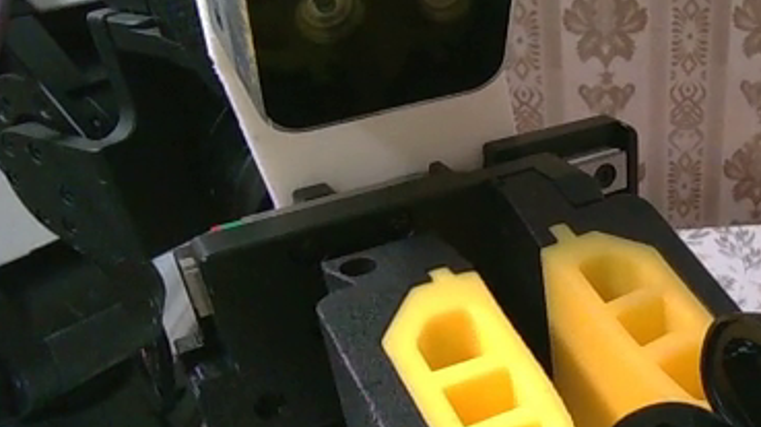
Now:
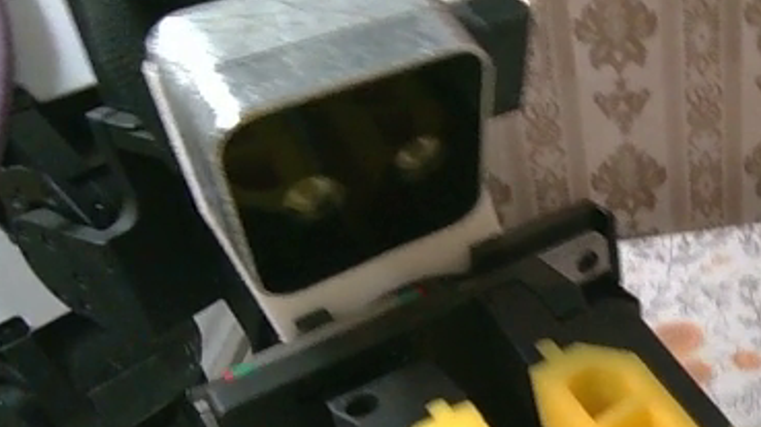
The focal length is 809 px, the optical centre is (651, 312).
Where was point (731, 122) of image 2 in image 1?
[713, 124]
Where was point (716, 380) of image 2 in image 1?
hidden
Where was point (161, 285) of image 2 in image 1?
[139, 214]
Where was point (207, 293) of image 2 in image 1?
[186, 228]
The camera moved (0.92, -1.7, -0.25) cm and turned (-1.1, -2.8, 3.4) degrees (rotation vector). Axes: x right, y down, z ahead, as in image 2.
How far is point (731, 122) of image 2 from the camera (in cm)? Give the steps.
In image 1: (713, 124)
Lens distortion: small
Corrected for the turn = (713, 124) rotated by (1.1, 2.8, -3.4) degrees = (741, 102)
Parallax in y = 102 - 122 = -20 px
Pixels from centre = 102 - 312 = -210 px
Depth = (focal length × move down - pixels from centre × move ahead) / parallax = (809 × (-1.7) - (-210) × (-0.25)) / (-20) = (-1375.3 - 52.5) / (-20) = -1427.8 / (-20) = 71.4 cm
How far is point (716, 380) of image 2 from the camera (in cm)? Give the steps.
In image 1: hidden, so can't triangulate
Depth ≈ 52.8 cm
